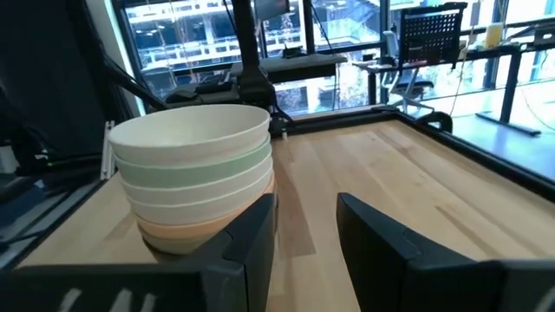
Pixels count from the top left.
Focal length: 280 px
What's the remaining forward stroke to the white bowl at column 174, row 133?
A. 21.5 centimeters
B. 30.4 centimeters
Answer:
A.
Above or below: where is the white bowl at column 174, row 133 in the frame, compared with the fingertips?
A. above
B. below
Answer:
A.
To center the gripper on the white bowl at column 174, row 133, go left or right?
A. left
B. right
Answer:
A.
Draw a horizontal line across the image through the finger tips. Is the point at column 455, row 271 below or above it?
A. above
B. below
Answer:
B.
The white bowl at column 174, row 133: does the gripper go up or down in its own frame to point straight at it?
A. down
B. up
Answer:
A.
